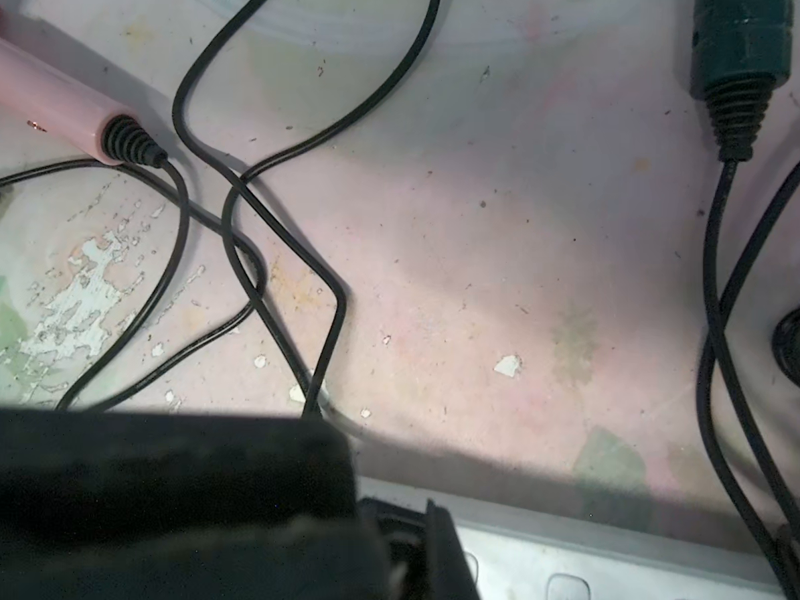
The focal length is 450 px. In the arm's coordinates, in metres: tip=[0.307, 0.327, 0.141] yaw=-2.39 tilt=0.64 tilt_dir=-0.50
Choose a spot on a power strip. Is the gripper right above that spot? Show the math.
Power strip: at (623, 570)
Going straight down, the gripper lands at: (448, 420)
Gap right in the picture ≈ 0.067 m
Gap up in the picture ≈ -0.042 m
Picture right, in the arm's axes = (cos(yaw), sin(yaw)) = (cos(-2.39), sin(-2.39)) = (-0.731, -0.683)
Picture up, in the arm's axes = (-sin(yaw), cos(yaw)) = (0.683, -0.731)
Move = gap right × picture right + gap up × picture up = 0.067 × (-0.731, -0.683) + (-0.042) × (0.683, -0.731) = (-0.078, -0.015) m
Target = tip + move = (0.307, 0.327) + (-0.078, -0.015) = (0.229, 0.312) m
Distance to move = √((-0.078)² + (-0.015)²) = 0.079 m
Lined up (within 0.02 m)? 0.079 ≥ 0.02, so no
